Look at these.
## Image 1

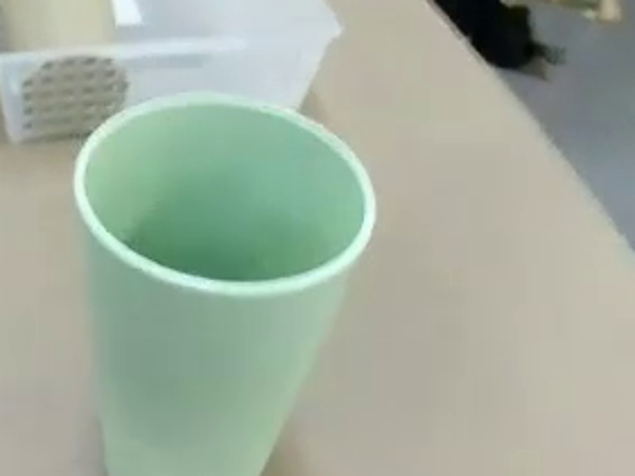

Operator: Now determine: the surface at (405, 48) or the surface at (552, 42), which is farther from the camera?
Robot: The surface at (552, 42) is more distant.
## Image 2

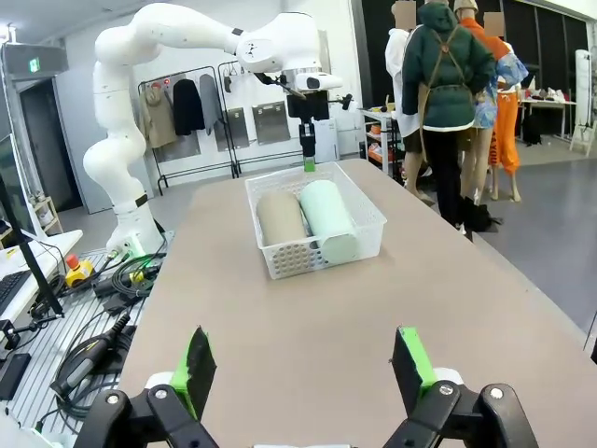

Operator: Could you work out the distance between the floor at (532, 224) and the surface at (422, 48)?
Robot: 161.3 cm
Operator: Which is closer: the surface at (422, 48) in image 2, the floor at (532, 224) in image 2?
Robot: The surface at (422, 48) in image 2.
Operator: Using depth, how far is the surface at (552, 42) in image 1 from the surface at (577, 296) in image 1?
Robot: It's about 240.5 cm.
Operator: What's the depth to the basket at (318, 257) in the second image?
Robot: I'd say 54.6 cm.
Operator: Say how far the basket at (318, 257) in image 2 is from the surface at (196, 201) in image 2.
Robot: I'd say 57.4 cm.
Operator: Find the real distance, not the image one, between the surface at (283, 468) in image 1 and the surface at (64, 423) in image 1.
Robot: 9.8 cm or so.
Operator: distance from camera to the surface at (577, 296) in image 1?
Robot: About 46.4 cm.
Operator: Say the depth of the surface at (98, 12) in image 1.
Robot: I'd estimate 46.9 cm.
